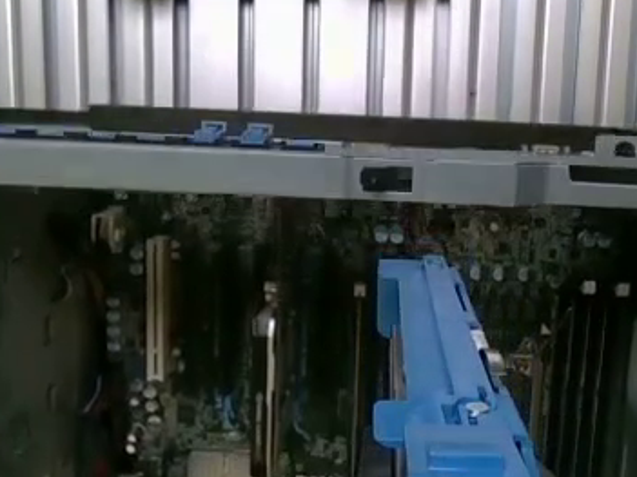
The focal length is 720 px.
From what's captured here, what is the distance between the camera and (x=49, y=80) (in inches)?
17.47

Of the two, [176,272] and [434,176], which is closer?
[434,176]

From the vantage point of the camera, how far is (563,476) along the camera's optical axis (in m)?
0.441

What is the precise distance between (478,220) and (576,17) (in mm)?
137

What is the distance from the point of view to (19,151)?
0.283 m

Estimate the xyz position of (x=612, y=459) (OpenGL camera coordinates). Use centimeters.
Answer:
(18.6, -14.0, -43.9)

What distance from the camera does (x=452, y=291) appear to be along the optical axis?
22.0cm

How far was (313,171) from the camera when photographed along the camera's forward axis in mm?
275

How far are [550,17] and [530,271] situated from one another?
6.05 inches

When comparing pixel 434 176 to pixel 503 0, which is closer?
pixel 434 176

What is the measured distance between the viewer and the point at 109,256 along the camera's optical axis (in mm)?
441

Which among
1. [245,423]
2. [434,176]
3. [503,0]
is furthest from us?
[245,423]

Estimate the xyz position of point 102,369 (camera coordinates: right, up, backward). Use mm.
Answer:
(-131, -80, -452)

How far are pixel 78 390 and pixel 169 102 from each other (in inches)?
7.05

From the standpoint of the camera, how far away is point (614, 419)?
0.437 m

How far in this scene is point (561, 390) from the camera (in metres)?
0.437

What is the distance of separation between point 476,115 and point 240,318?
0.189 m

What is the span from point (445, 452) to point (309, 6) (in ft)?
1.172

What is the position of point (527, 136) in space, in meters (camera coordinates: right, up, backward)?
(0.120, 0.058, -0.405)

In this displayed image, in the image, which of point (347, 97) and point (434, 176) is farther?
point (347, 97)

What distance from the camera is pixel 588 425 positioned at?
0.438 meters

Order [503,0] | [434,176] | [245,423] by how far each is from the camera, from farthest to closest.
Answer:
[245,423] > [503,0] > [434,176]

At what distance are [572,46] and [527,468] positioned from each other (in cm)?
35.8
